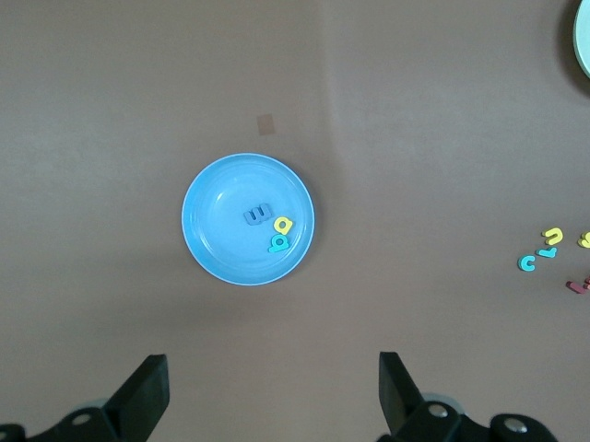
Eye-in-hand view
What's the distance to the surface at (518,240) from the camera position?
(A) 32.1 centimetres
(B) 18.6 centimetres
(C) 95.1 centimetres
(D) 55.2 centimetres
(D) 55.2 centimetres
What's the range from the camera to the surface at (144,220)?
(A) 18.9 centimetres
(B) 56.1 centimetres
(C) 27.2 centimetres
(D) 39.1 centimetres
(B) 56.1 centimetres
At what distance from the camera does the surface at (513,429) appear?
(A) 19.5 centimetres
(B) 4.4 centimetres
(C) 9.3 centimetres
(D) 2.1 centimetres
(C) 9.3 centimetres
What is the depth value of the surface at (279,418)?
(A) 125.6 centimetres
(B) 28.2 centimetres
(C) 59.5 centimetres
(C) 59.5 centimetres
